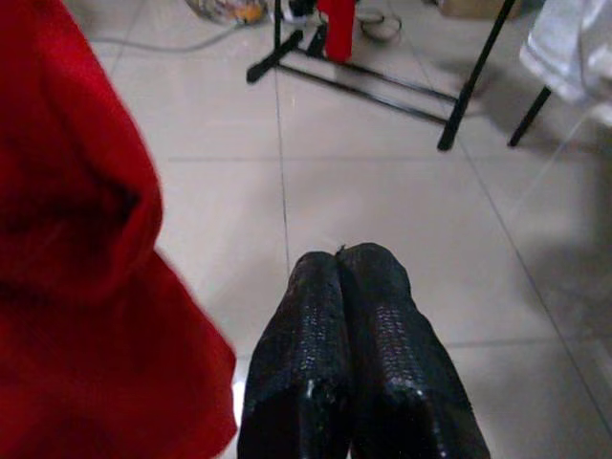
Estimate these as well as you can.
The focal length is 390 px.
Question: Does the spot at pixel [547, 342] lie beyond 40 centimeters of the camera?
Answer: yes

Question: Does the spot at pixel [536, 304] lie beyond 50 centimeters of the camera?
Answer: yes

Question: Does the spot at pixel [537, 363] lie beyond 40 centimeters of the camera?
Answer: yes

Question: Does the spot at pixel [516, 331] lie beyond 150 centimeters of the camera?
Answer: no

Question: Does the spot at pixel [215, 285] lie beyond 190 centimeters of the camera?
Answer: no

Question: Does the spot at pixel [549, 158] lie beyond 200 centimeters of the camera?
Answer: no

